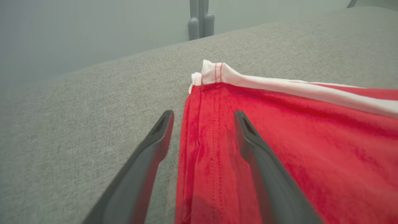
Q1. Distance of the grey post at pixel (x=200, y=21) from the lens?
A1. It's 20.1 inches away.

Q2. What's the camera's distance to the surface at (x=30, y=59)?
A2. It's 14.4 inches away.

Q3. the depth at the surface at (x=287, y=177)?
A3. Somewhere near 2.5 inches.

Q4. Let me know whether the surface at (x=309, y=81) is farther from the camera than 4 inches. Answer yes or no.
A4. yes

Q5. Which is the more faraway one, the surface at (x=327, y=113) or the surface at (x=128, y=86)?
A5. That's the surface at (x=128, y=86).

Q6. Tell me the distance from the viewpoint to the surface at (x=187, y=91).
A6. Looks like 6.0 inches.

Q7. Say the depth of the surface at (x=321, y=162).
A7. Close to 4.2 inches.

Q8. How far apart are the surface at (x=287, y=177) and the grey post at pixel (x=200, y=21) in real space, point to point?
A8. Somewhere around 21.7 inches.

